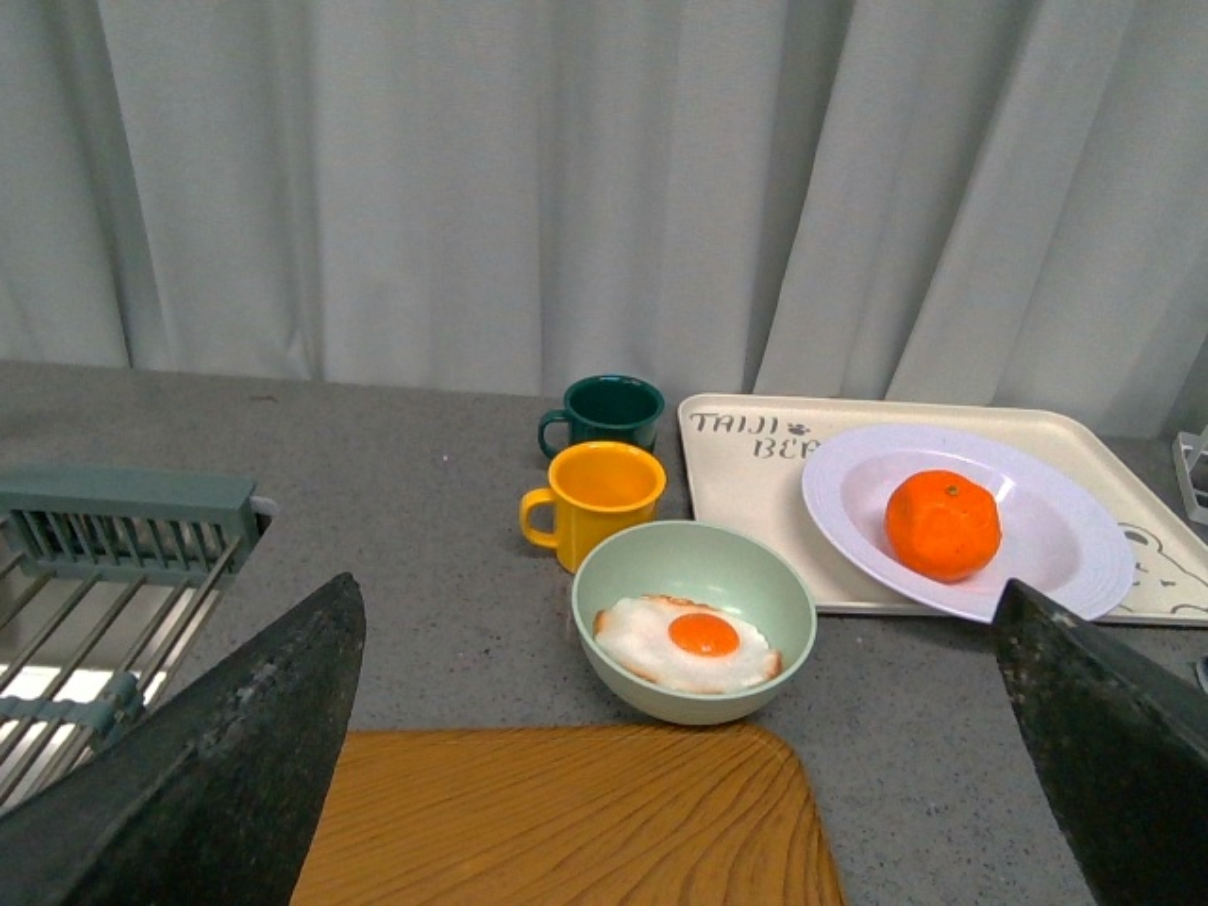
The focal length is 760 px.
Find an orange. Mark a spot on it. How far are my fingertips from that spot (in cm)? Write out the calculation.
Where the fingertips would meet: at (679, 600), depth ~ 10.2 cm
Orange: at (942, 523), depth ~ 49.2 cm
Ahead = object depth - fingertip depth = 49.2 - 10.2 = 39.0 cm
Right of the fingertips ~ 21.3 cm
Down from the fingertips ~ 2.1 cm
Distance = sqrt(ahead**2 + right**2 + down**2) = sqrt(39.0**2 + 21.3**2 + 2.1**2) = 44.5 cm
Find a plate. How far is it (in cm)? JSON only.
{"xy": [1057, 550], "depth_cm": 55.0}
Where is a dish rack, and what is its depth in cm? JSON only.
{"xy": [97, 584], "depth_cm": 57.9}
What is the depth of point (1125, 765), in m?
0.077
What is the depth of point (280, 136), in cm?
61.3
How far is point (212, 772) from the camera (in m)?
0.067
